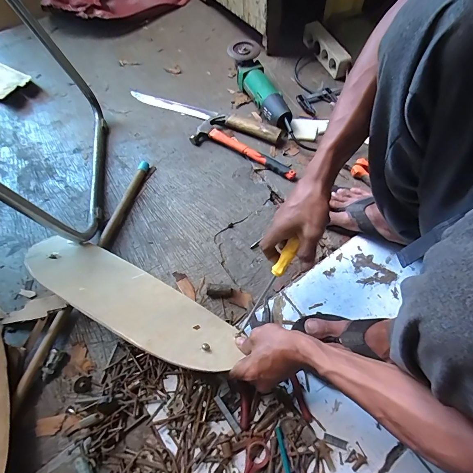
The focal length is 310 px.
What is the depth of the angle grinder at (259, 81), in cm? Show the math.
Endpoints: (241, 41), (283, 130)
Real size: about 25.2 cm
Size in the image = sqrt((283 - 241)^2 + (130 - 41)^2) = 98 px
Distance = focal length * real size / size in the image = 310 * 25.2 / 98 = 79.7 cm
